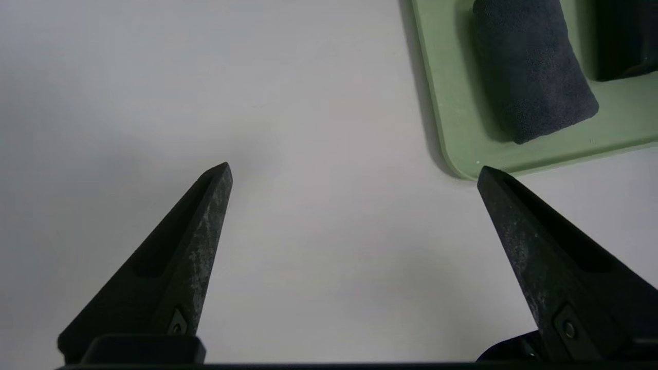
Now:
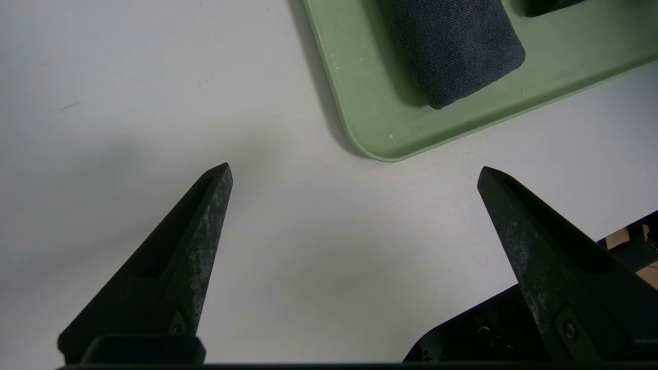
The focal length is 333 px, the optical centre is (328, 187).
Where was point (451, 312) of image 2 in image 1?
[520, 329]
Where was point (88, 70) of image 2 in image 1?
[265, 85]
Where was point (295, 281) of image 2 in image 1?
[388, 272]
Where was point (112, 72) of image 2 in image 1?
[280, 88]
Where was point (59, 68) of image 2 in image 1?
[248, 82]
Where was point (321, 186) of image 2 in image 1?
[418, 195]
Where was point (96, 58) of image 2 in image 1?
[272, 78]
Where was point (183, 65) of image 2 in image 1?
[329, 89]
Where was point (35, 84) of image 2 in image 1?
[231, 91]
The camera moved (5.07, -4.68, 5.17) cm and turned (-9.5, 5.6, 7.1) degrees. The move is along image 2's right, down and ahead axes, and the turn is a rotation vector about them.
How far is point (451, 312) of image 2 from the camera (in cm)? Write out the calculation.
Match in image 1: (520, 329)
Lens distortion: small
Without the rotation = (520, 329) rotated by (9.5, -5.6, -7.1) degrees = (482, 242)
Shift in y = 242 - 312 = -70 px
Pixels from centre = 242 - 187 = 55 px
Depth = (focal length * move down - pixels from centre * move ahead) / shift = (333 * (-4.68) - 55 * 5.17) / (-70) = (-1558.44 - 284.35) / (-70) = -1842.79 / (-70) = 26.3 cm
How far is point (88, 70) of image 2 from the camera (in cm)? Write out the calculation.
Match in image 1: (265, 85)
Lens distortion: small
Without the rotation = (265, 85) rotated by (9.5, -5.6, -7.1) degrees = (208, 29)
Shift in x = 208 - 88 = 120 px
Pixels from centre = 208 - 328 = -120 px
Depth = (focal length * move right - pixels from centre * move ahead) / shift = (333 * 5.07 - (-120) * 5.17) / 120 = (1688.31 - (-620.4)) / 120 = 2308.71 / 120 = 19.2 cm
